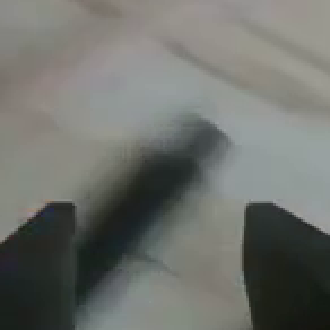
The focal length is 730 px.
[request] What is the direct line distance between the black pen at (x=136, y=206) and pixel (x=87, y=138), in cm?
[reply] Approximately 2.0cm.
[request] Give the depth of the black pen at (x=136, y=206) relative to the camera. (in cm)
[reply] Maybe 16.3cm.
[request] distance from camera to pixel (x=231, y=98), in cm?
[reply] Roughly 16.6cm.
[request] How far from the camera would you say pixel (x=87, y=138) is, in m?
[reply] 0.154m or so.
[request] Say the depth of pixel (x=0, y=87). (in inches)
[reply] About 5.6in.
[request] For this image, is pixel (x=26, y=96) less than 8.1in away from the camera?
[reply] Yes
